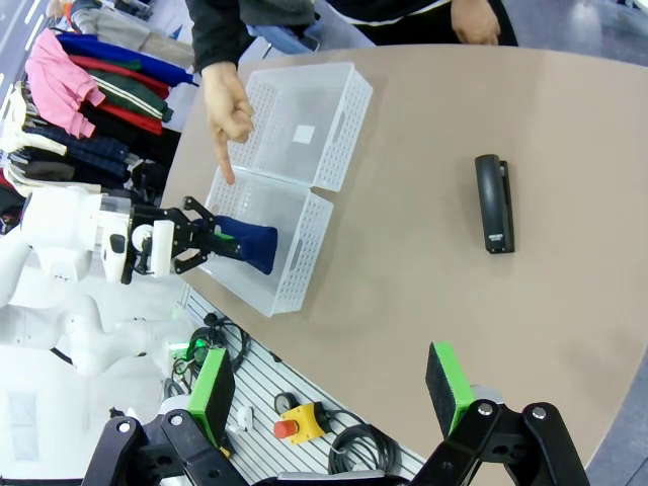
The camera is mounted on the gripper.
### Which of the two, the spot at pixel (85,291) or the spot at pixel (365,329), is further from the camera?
the spot at pixel (85,291)

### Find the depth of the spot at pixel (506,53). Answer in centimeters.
about 43.8 cm

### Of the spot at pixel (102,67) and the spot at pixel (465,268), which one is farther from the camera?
the spot at pixel (102,67)

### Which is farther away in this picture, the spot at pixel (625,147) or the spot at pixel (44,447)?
the spot at pixel (44,447)

